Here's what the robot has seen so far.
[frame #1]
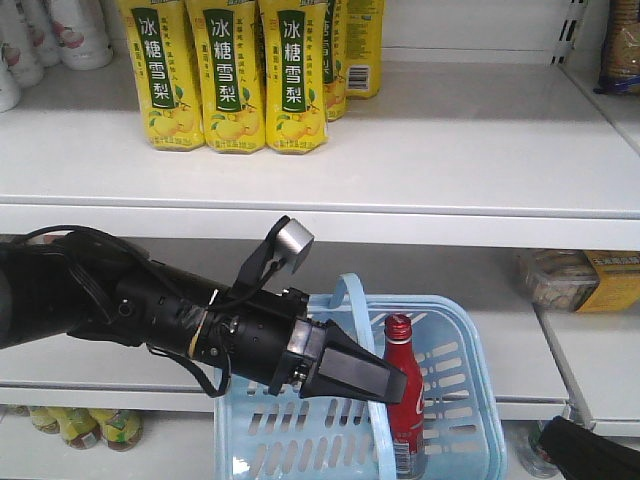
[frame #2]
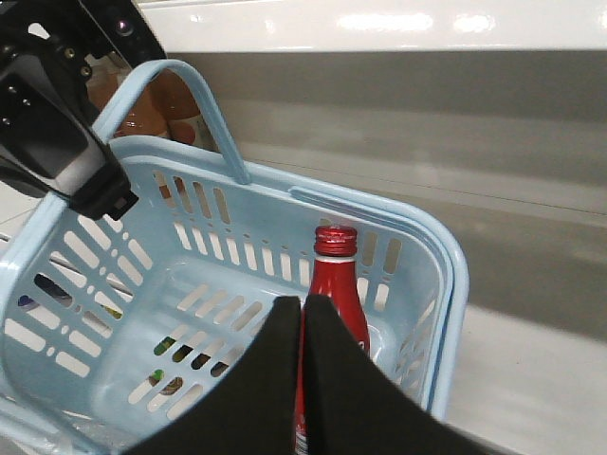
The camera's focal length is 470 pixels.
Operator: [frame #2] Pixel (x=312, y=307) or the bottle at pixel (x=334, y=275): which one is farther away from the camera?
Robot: the bottle at pixel (x=334, y=275)
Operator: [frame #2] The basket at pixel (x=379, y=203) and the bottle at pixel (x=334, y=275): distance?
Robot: roughly 54 millimeters
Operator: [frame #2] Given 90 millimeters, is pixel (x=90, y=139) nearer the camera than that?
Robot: no
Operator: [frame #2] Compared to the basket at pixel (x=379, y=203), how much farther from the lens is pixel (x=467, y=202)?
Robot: roughly 367 millimeters
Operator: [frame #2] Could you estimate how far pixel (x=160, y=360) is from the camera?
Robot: roughly 410 millimeters
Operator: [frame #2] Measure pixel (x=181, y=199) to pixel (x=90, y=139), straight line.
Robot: roughly 225 millimeters
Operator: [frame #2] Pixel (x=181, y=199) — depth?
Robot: roughly 408 millimeters
